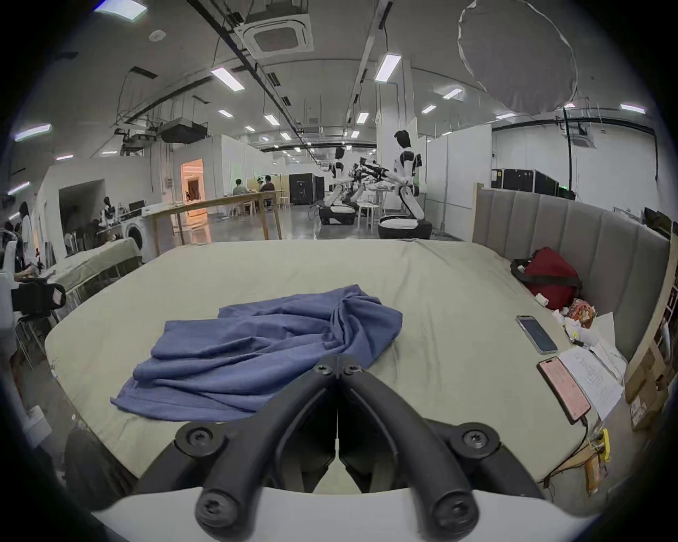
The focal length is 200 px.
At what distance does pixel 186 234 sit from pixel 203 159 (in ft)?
10.082

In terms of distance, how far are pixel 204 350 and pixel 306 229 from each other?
3.611m

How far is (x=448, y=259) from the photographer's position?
793 millimetres

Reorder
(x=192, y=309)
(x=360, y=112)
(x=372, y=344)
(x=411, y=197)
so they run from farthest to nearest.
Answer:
(x=360, y=112) > (x=411, y=197) > (x=192, y=309) > (x=372, y=344)

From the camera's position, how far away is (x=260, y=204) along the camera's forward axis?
179.8 cm

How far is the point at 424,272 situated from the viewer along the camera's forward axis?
0.667m

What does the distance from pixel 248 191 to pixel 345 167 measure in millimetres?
3705

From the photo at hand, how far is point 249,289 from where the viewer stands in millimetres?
563

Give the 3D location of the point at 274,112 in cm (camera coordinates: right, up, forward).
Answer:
(-233.8, 575.8, 551.5)

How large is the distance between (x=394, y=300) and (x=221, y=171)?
732.9 centimetres

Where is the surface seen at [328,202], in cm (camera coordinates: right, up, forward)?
(-21.6, 135.3, 379.1)

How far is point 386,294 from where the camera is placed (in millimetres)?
533

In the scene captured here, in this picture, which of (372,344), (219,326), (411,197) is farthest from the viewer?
(411,197)

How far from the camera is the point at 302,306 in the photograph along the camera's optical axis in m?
0.383

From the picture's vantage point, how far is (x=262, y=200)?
1.791 meters

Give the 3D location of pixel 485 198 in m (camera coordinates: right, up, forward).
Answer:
(0.829, 0.410, 0.893)

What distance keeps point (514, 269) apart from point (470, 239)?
54.3 centimetres

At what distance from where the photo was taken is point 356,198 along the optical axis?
4.804 metres

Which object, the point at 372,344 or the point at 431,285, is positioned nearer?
the point at 372,344

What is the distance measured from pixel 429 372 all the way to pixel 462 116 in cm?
926.9

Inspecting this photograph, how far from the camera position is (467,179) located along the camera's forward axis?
2346 millimetres

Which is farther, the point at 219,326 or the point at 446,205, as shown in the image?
the point at 446,205

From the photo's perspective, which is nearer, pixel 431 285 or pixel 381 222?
pixel 431 285
